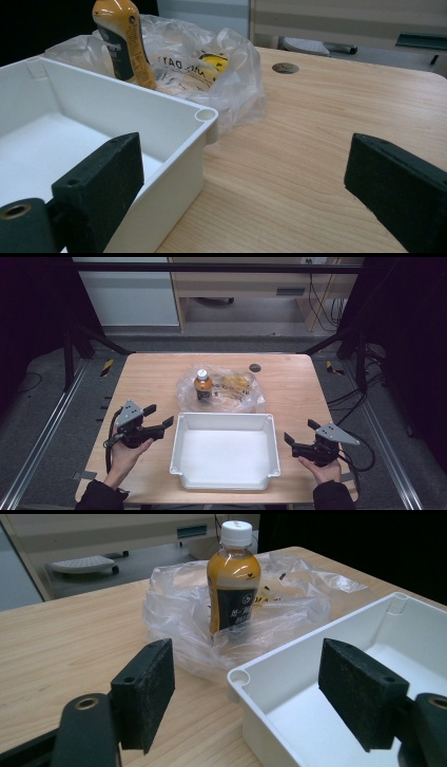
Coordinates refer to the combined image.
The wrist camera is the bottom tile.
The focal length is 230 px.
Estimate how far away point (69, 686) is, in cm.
26.8
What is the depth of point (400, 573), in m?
1.145
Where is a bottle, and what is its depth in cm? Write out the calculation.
Position in the image: (232, 583)
Edges: (207, 578), (260, 575)
Apparent size = √((260 − 207)² + (578 − 575)²) = 53 px
True size ≈ 5.6 cm
Distance = focal length × true size ÷ apparent size = 230 × 5.6 ÷ 53 = 24.3 cm
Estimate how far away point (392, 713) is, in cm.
6.9
